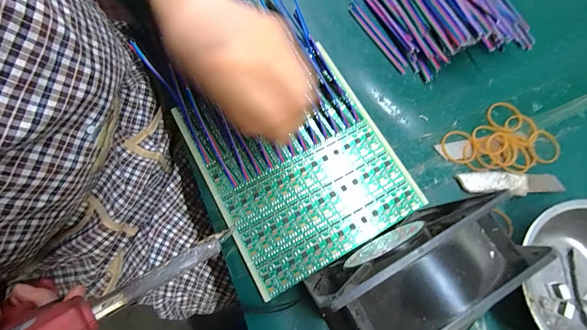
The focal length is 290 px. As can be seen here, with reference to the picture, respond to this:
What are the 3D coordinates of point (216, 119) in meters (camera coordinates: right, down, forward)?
(-0.073, -0.043, 0.273)

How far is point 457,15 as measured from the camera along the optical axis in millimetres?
289

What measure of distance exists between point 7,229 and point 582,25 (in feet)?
1.936

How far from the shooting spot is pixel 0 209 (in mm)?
200

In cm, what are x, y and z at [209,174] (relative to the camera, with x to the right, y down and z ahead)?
(-7.7, 0.9, 26.4)

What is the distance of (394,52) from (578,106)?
19.8cm

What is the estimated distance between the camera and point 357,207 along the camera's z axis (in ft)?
0.846

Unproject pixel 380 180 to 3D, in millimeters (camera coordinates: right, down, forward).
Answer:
(80, 15, 266)

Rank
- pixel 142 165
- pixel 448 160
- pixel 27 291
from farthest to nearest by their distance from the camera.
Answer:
pixel 142 165 > pixel 448 160 > pixel 27 291

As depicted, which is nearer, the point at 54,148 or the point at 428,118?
the point at 54,148

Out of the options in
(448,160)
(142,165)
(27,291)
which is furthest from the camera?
(142,165)

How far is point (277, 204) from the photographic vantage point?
0.847 feet

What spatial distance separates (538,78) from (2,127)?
1.538 feet

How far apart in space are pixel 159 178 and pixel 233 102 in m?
0.245

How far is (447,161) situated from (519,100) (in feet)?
0.363

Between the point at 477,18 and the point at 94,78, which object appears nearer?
the point at 94,78

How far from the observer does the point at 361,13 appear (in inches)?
12.76

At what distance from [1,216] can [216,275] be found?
7.71 inches

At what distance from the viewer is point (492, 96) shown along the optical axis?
302 mm

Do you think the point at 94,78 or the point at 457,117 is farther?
the point at 457,117

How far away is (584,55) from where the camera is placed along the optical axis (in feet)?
1.055

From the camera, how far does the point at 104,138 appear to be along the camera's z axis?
0.844 feet

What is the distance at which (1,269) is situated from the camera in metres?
0.229
